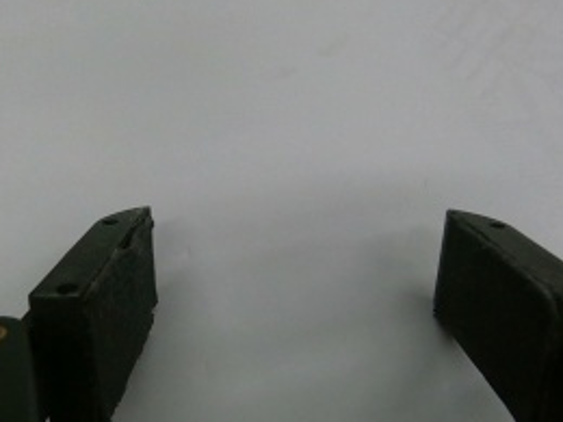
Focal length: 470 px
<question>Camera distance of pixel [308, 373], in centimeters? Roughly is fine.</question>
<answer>11 cm</answer>
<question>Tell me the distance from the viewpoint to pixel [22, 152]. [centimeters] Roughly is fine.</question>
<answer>14 cm</answer>
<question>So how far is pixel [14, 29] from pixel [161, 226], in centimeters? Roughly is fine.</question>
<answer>10 cm</answer>
